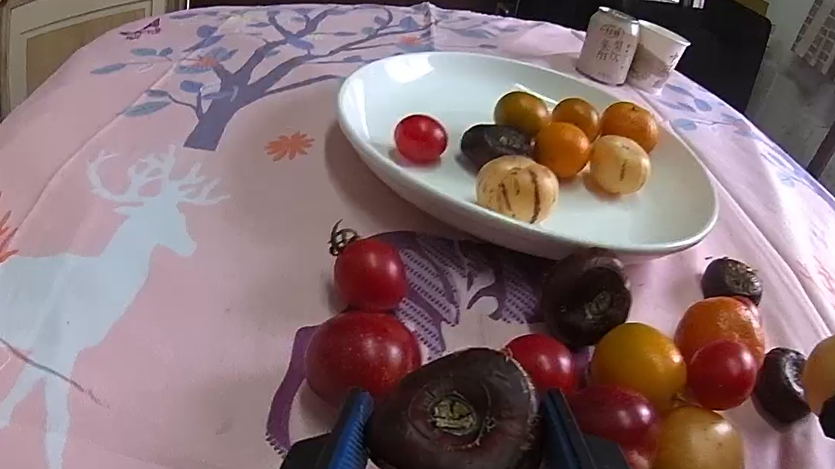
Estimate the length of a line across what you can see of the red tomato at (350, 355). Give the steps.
True size: about 3.7 cm
Edge pixels: (306, 361), (418, 347)
Apparent size = sqrt((418 - 306)^2 + (361 - 347)^2) = 113 px
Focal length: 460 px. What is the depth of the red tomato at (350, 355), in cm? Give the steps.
Depth = focal length * true size / apparent size = 460 * 3.7 / 113 = 15.1 cm
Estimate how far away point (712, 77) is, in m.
1.293
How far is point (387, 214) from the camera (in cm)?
23.8
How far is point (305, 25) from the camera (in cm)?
47.2
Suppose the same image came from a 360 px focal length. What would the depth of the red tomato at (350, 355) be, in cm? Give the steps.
Depth = focal length * true size / apparent size = 360 * 3.7 / 113 = 11.8 cm
